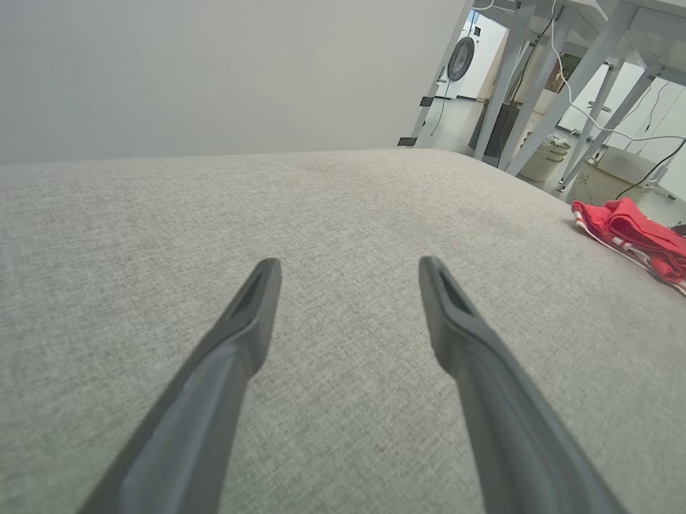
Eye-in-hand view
[request] How long would a straight line from the garment at 665,260 to the spot at 166,180 be (centimeters)? Roughly is fine.
[reply] 44
[request] Find the distance between the garment at 665,260 and the camera. Use centimeters. Roughly is fine.
[reply] 33
[request] How far is the spot at 607,85 away from the spot at 168,402 (centimeters)? Roughly is fine.
[reply] 195
[request] How far back from the lens is the spot at 214,423 (centimeters)? Roughly is fine.
[reply] 6
[request] Which is at a greater distance from the camera, the spot at 339,72 or the spot at 607,85?
[reply] spot at 607,85
[request] What's the 3D distance the spot at 117,246 to the spot at 214,423 (centimeters)? Roughly is fine.
[reply] 12
